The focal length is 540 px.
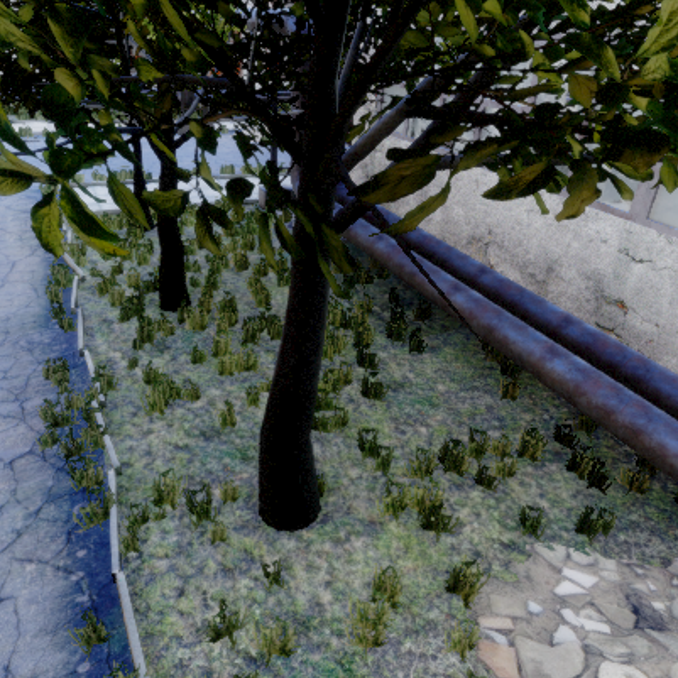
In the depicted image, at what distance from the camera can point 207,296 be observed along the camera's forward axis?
10.4 meters

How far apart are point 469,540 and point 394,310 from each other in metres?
5.64

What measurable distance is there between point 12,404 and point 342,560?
526 cm

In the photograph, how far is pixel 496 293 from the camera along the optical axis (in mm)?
9502

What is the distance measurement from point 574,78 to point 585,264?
7.77m

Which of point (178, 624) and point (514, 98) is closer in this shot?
point (514, 98)

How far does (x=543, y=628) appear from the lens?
5428 millimetres

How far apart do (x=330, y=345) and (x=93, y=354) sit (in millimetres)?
3946

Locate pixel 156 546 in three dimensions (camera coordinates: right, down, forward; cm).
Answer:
(-196, 222, 596)

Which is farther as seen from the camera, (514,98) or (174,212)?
(514,98)

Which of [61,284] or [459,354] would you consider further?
[61,284]

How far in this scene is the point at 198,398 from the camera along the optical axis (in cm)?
814

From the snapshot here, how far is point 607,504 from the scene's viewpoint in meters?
6.89

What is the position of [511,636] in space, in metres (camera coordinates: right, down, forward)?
(1.65, 2.83, 5.33)

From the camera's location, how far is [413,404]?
840 centimetres

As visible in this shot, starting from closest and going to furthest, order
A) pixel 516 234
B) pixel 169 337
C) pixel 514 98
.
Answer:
pixel 514 98 → pixel 169 337 → pixel 516 234

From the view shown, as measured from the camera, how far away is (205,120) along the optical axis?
2.37 metres

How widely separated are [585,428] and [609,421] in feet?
4.59

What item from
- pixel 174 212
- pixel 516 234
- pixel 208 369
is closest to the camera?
pixel 174 212

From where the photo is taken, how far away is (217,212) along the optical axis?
223cm

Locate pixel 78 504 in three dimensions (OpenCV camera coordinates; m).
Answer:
(-3.01, 1.89, 6.38)

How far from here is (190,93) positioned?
2757 cm

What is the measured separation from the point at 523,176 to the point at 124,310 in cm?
925
